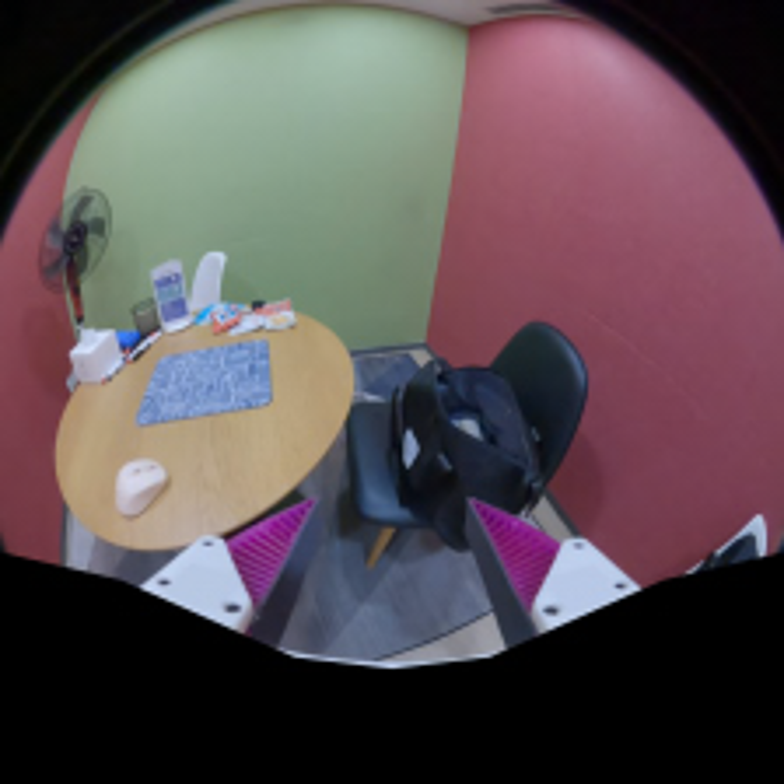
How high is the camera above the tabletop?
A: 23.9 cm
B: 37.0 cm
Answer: B
